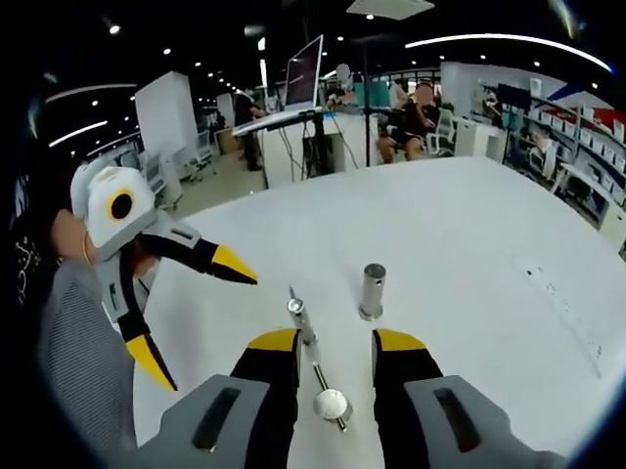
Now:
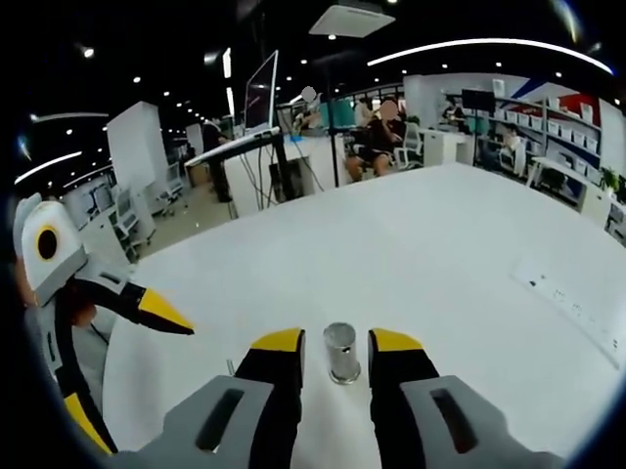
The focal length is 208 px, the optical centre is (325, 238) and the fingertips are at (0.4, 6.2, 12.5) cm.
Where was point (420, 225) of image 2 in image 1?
[441, 208]
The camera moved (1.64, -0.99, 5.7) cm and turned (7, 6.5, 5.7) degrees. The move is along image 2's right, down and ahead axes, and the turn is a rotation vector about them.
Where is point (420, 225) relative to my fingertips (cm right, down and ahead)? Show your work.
Same point in image 1: (441, 208)
Lens distortion: too large to triangulate
Depth ≈ 32.8 cm
Right of the camera ≈ 16.0 cm
Down from the camera ≈ -2.3 cm
Offset = (right, down, depth) − fingertips = (16.0, -2.3, 32.8) − (0.4, 6.2, 12.5) = (15.6, -8.5, 20.3) cm
Between the fingers? no
